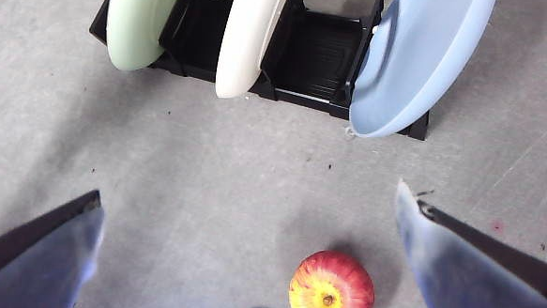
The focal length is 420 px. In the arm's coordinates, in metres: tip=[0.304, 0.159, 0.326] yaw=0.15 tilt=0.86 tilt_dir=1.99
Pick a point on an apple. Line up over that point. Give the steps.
Apple: at (331, 290)
Where the gripper would land: (339, 277)
Error right in the image ≈ -0.008 m
Error up in the image ≈ -0.010 m
Image right, in the arm's axes = (cos(yaw), sin(yaw)) = (cos(0.15), sin(0.15)) = (0.989, 0.149)
Image up, in the arm's axes = (-sin(yaw), cos(yaw)) = (-0.149, 0.989)
Move = error right × image right + error up × image up = -0.008 × (0.989, 0.149) + (-0.010) × (-0.149, 0.989) = (-0.006, -0.011) m
Goal = tip + move = (0.304, 0.159) + (-0.006, -0.011) = (0.298, 0.148) m
Length of the move = √((-0.006)² + (-0.011)²) = 0.013 m
Lined up to begin with (within 0.02 m)? 0.013 < 0.02, so yes
